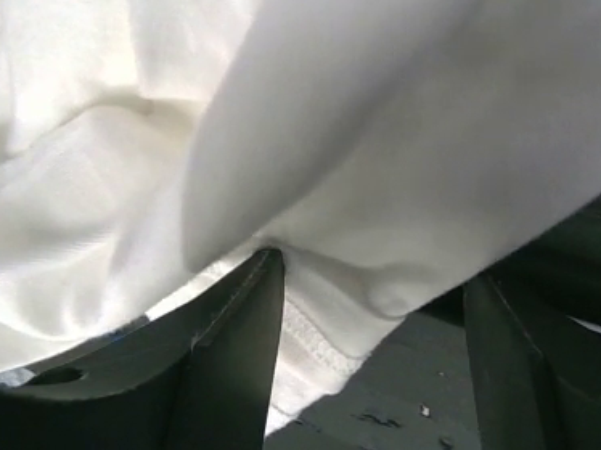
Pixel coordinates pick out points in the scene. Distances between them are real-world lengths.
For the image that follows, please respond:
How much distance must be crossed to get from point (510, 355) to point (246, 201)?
5.5 centimetres

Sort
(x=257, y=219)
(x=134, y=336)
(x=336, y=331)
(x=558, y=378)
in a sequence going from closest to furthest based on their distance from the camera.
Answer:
(x=558, y=378) < (x=134, y=336) < (x=257, y=219) < (x=336, y=331)

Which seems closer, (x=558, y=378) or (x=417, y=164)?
(x=558, y=378)

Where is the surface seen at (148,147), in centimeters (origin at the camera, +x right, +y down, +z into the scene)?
(-3.0, -1.6, 13.1)

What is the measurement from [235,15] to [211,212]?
3.7cm

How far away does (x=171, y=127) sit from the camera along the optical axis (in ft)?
0.427

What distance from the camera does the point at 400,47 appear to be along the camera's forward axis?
0.312 feet

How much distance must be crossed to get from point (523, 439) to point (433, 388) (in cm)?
7.4

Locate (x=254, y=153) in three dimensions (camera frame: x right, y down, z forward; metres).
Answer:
(-0.008, -0.013, 0.114)

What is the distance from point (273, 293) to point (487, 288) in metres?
0.046

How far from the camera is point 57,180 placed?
0.446 ft

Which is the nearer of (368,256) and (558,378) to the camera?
(558,378)

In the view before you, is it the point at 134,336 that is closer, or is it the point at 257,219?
the point at 134,336

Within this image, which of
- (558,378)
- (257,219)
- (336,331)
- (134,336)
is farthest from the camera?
(336,331)

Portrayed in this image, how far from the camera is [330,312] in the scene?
146mm

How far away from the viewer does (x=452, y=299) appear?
14.3 cm

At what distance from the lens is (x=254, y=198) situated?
0.120 m

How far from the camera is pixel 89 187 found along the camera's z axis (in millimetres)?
135

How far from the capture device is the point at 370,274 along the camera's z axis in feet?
0.448

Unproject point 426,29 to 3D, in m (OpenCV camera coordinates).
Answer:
(0.019, -0.030, 0.093)

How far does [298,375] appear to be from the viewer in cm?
15.9

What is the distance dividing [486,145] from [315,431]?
0.122 metres
